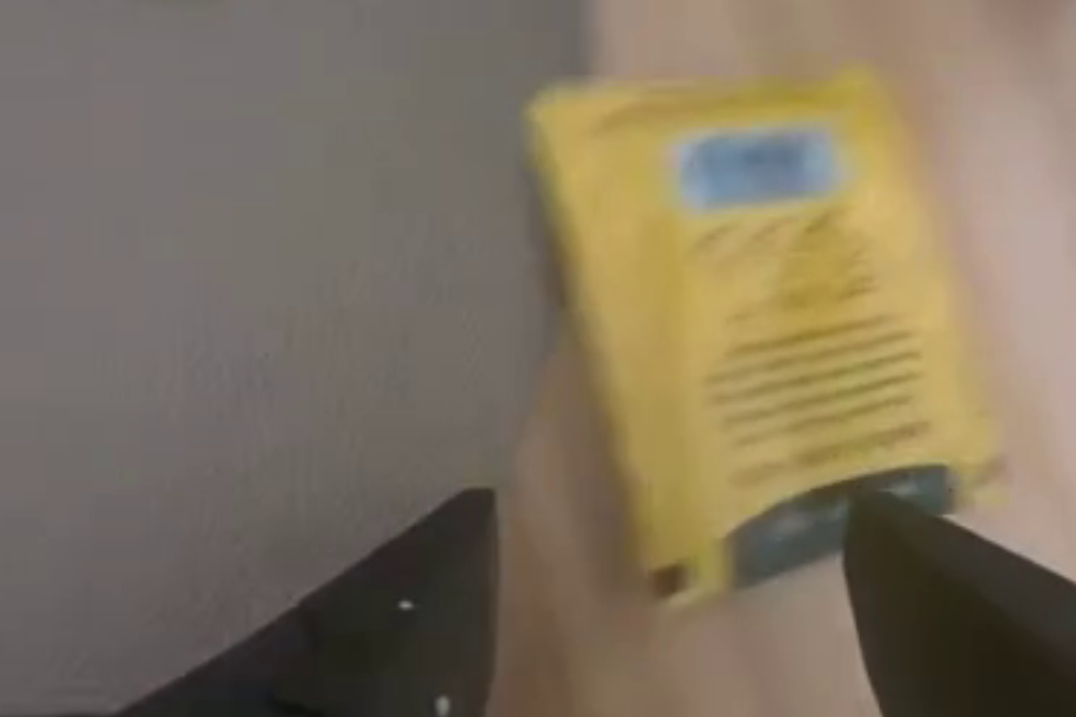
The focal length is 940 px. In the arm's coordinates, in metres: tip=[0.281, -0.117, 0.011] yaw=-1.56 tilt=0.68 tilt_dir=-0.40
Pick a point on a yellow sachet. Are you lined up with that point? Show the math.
Yellow sachet: at (753, 252)
Going straight down, the gripper lands at: (628, 539)
Error right in the image ~ 0.019 m
Error up in the image ~ 0.043 m
Image right, in the arm's axes = (cos(yaw), sin(yaw)) = (cos(-1.56), sin(-1.56)) = (0.011, -1.000)
Image up, in the arm's axes = (-sin(yaw), cos(yaw)) = (1.000, 0.011)
Move = error right * image right + error up * image up = 0.019 * (0.011, -1.000) + 0.043 * (1.000, 0.011) = (0.043, -0.019) m
Goal = tip + move = (0.281, -0.117) + (0.043, -0.019) = (0.324, -0.136) m
Length of the move = sqrt(0.043**2 + (-0.019)**2) = 0.047 m
Lined up (within 0.02 m)? 0.047 >= 0.02, so no
